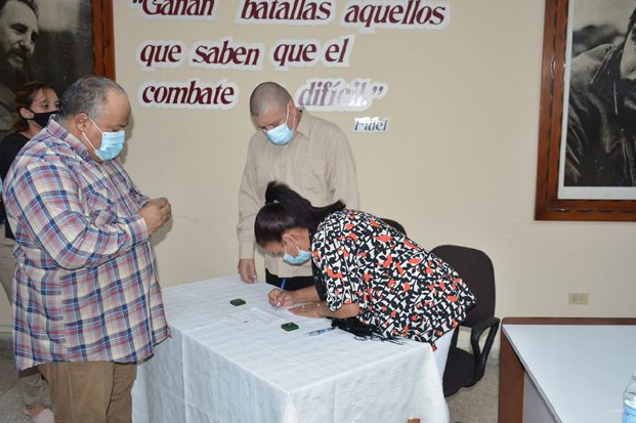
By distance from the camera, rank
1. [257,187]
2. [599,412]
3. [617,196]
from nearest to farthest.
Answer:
[599,412] < [257,187] < [617,196]

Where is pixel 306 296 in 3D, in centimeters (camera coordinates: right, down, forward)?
(-4, 34, 235)

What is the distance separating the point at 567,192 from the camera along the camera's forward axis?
351cm

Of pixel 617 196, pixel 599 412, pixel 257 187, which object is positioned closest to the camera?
pixel 599 412

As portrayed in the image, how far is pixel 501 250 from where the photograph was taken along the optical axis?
3.62 metres

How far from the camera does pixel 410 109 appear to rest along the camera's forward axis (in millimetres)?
3535

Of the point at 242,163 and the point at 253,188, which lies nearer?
the point at 253,188

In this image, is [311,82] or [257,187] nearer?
[257,187]

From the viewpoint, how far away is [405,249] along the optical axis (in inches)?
79.1

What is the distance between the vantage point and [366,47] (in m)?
3.49

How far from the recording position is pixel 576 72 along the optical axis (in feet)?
11.1

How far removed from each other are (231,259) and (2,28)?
2013 mm

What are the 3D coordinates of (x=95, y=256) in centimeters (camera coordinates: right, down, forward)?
(-64, 13, 171)

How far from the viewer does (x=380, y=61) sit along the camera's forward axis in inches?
138

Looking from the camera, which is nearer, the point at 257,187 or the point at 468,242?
the point at 257,187

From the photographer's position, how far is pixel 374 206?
365 cm

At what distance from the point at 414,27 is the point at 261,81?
3.15 ft

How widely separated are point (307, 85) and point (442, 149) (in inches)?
35.4

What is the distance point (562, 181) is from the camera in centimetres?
350

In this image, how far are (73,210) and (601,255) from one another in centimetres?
309

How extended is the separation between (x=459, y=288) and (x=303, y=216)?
0.60 m

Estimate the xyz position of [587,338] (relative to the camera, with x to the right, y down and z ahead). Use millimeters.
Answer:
(1022, 482, 2255)

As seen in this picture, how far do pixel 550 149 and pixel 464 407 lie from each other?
5.10 feet
